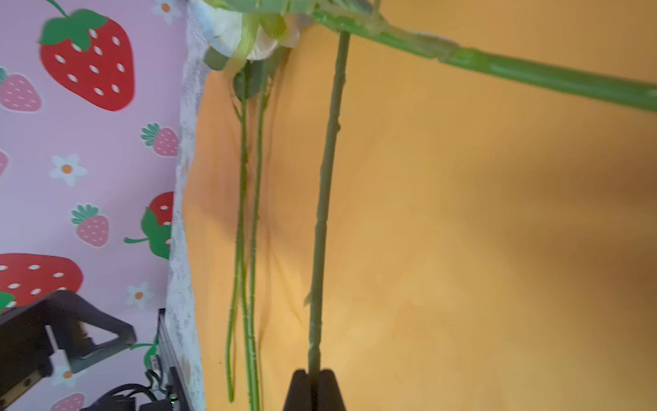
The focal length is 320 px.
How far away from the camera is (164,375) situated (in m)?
0.684

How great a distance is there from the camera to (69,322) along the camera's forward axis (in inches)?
9.04

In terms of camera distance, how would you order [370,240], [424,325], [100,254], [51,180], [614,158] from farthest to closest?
[100,254], [51,180], [370,240], [424,325], [614,158]

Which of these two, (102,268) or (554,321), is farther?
(102,268)

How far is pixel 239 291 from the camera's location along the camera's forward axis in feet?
1.141

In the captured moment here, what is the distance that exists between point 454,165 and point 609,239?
0.061 meters

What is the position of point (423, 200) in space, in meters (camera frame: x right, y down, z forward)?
(0.047, -0.002, 0.162)

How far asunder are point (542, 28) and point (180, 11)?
0.832 m

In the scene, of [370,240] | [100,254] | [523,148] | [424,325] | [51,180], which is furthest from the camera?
[100,254]

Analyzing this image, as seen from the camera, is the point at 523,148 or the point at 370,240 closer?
the point at 523,148

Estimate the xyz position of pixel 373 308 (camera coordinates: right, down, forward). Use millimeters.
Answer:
(26, 57, 187)

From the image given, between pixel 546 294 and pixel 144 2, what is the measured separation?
88.0 centimetres

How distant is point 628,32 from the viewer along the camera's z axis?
10.4 cm

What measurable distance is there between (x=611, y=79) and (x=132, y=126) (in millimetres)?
821

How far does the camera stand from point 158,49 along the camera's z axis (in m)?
0.721

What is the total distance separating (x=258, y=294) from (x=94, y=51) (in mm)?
667

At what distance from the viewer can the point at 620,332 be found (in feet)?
0.335

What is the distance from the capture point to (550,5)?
4.78 inches

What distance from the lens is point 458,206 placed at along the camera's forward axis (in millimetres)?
147

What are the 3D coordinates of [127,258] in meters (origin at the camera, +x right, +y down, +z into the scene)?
(-0.482, 0.119, 0.738)

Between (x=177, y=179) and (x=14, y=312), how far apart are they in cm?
51.3

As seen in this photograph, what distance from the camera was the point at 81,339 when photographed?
235mm

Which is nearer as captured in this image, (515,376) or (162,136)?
(515,376)
